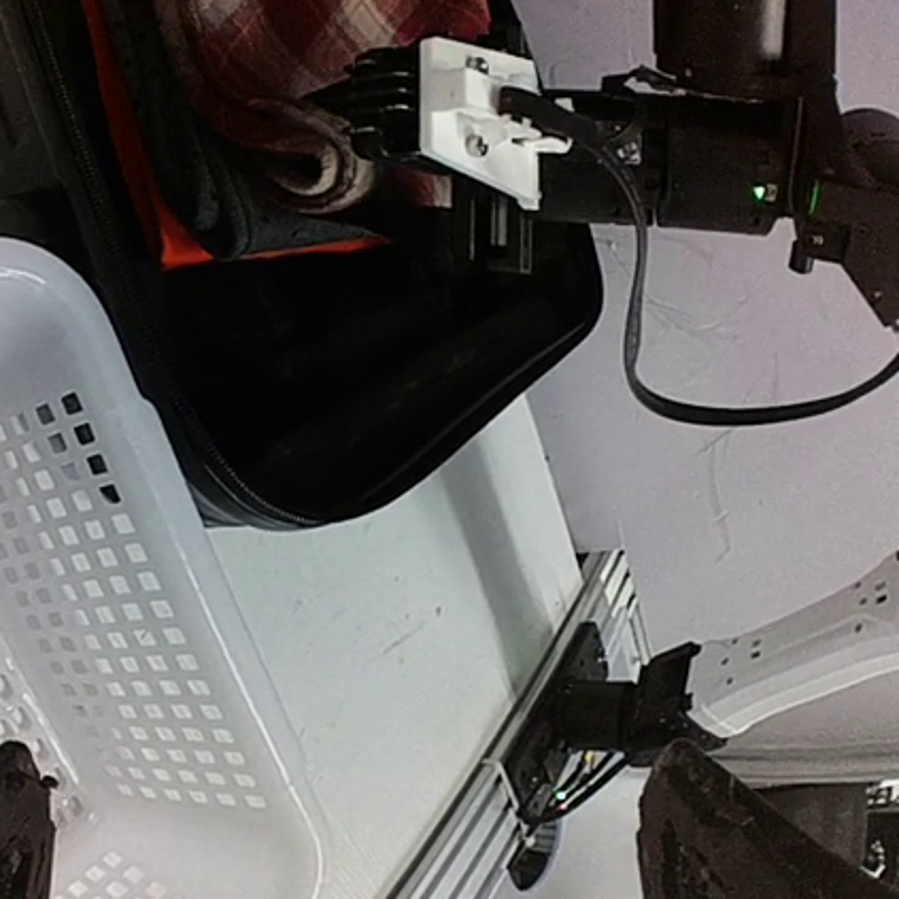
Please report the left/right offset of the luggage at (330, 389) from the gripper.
left: 0.010 m
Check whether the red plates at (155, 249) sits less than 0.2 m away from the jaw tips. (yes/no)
no red plates visible
